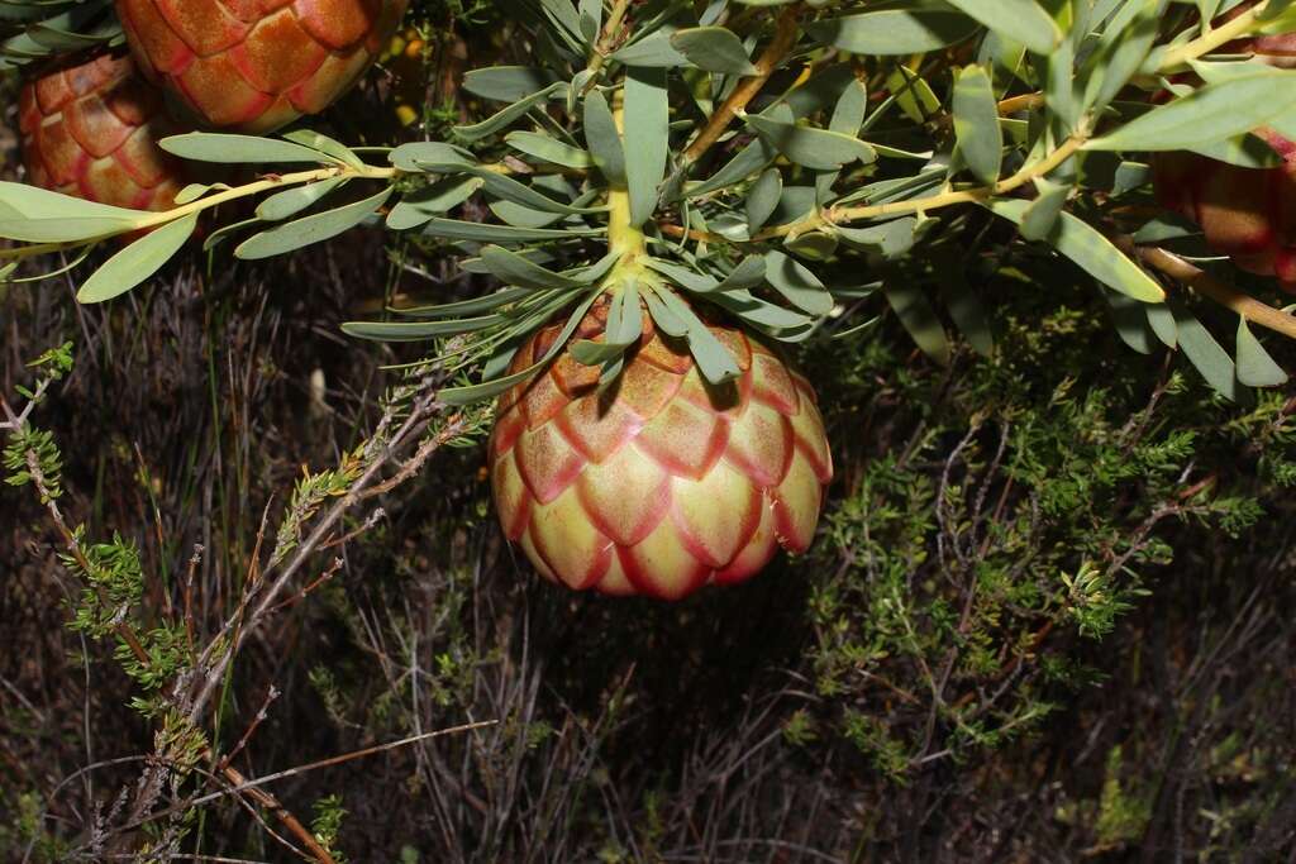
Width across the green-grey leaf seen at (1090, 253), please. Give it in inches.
0.3 in
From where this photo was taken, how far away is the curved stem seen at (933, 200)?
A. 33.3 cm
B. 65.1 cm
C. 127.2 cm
A
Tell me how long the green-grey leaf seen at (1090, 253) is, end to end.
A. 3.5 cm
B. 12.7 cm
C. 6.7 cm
A
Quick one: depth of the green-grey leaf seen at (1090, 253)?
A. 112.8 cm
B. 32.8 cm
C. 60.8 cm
B
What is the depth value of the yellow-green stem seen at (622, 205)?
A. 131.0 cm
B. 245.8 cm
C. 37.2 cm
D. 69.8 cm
C
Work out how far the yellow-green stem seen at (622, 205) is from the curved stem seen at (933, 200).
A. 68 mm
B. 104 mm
A
